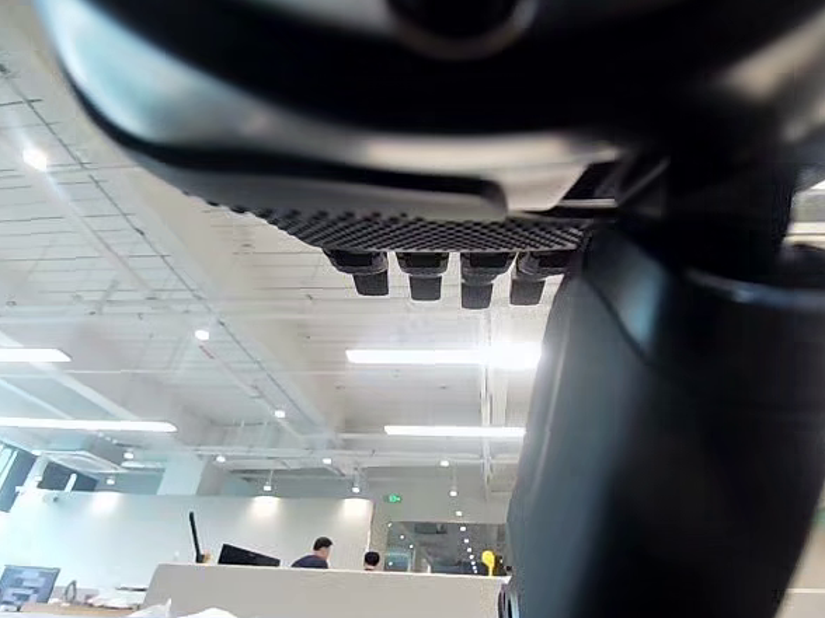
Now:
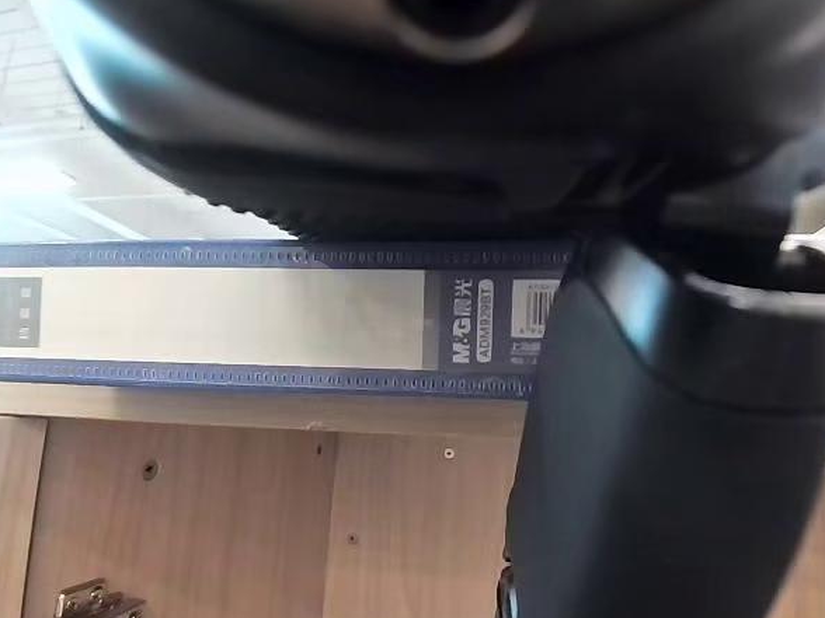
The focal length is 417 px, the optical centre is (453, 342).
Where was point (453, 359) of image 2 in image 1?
out of view
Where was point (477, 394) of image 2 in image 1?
out of view
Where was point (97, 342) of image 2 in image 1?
out of view
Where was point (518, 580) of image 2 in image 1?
on the gripper
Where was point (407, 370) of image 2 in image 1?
out of view
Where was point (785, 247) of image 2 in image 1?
on the gripper
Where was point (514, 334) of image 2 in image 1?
out of view
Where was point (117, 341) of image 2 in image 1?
out of view
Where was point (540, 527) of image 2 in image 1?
on the gripper
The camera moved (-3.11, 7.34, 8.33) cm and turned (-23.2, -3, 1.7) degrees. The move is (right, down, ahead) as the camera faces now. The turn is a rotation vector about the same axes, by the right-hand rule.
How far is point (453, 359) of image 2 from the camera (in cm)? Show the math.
Same point in image 1: out of view, so can't triangulate
Depth by eye ~ 8.6 cm
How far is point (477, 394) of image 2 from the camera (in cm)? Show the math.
Same point in image 1: out of view, so can't triangulate
Depth by eye ~ 8.5 cm
